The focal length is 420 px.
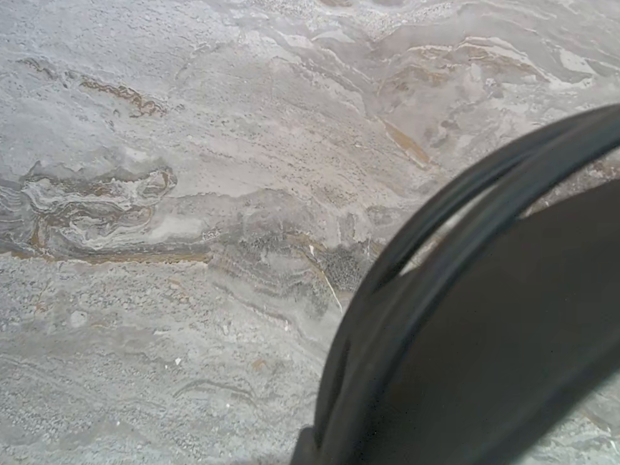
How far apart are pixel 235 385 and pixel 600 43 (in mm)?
423

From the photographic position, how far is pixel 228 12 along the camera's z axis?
14.22 inches

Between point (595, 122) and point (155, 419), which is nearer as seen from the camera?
point (595, 122)

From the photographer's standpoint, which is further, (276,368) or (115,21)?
(115,21)

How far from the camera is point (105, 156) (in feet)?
1.042

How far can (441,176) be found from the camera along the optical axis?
1.071 ft

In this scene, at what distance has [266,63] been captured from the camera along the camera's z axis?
34.8 centimetres

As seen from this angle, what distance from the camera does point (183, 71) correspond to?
1.121 ft

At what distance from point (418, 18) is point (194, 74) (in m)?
0.205

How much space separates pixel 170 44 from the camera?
349 millimetres

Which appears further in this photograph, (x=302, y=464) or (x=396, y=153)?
(x=396, y=153)

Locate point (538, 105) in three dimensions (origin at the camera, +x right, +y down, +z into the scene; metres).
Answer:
(0.199, -0.104, 0.351)

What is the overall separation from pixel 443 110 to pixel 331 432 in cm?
31.9

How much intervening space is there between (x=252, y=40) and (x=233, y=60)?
1.01 inches

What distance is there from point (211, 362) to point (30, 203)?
16.6 centimetres

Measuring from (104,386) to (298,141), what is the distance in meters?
0.203

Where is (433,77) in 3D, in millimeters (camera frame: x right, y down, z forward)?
(107, -126, 353)

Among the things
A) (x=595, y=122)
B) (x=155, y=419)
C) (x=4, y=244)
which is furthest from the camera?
(x=4, y=244)

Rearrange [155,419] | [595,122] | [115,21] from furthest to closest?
[115,21], [155,419], [595,122]

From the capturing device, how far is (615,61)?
0.369 m

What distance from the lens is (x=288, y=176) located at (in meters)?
0.319

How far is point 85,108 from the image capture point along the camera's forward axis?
328 millimetres

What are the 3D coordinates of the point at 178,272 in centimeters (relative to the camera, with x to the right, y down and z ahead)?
(-8.9, 2.5, 29.5)
